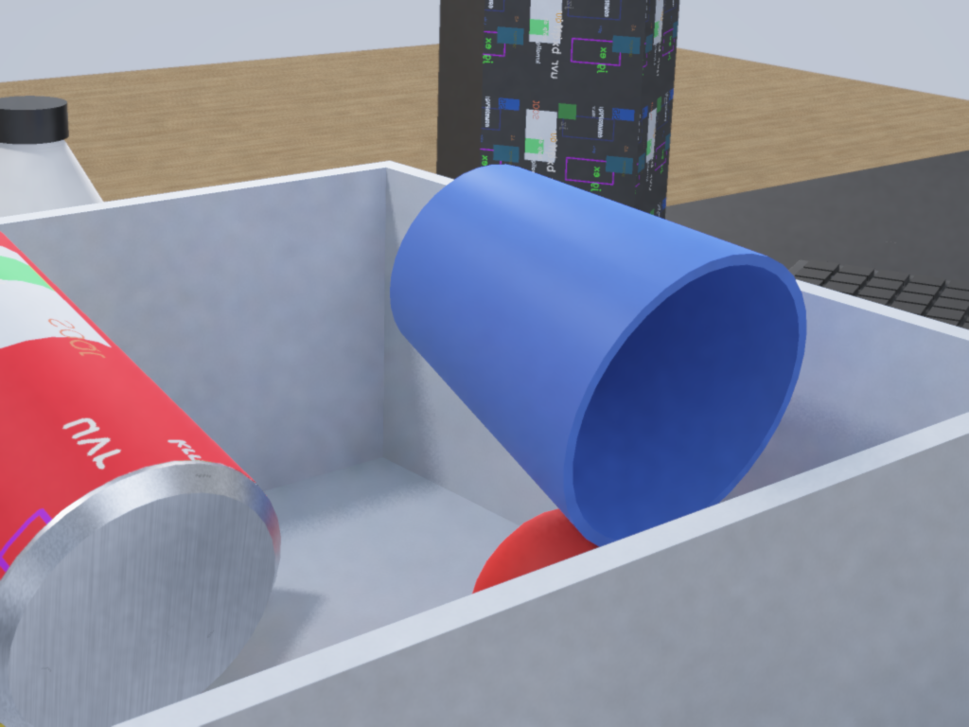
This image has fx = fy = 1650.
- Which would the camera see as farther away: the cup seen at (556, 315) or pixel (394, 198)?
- My answer is pixel (394, 198).
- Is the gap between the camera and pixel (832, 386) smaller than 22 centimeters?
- no
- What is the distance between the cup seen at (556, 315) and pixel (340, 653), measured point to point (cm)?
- ~14.9 centimeters
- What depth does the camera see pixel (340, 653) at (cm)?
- Looks like 26.8 centimeters.
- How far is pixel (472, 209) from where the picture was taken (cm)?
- Maybe 43.7 centimeters.
